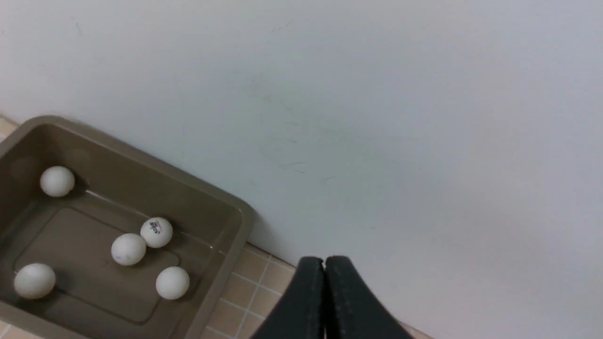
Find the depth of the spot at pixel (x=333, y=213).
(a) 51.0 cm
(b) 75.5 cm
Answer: (a) 51.0 cm
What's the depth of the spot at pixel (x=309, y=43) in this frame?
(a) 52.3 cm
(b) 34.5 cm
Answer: (b) 34.5 cm
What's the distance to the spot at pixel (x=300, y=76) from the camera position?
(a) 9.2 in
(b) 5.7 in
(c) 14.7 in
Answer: (c) 14.7 in
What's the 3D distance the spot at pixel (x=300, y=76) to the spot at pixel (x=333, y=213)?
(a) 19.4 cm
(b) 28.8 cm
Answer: (a) 19.4 cm
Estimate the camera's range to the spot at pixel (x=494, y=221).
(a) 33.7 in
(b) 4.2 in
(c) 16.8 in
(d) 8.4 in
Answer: (c) 16.8 in
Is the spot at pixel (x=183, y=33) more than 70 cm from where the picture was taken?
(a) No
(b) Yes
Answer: (a) No
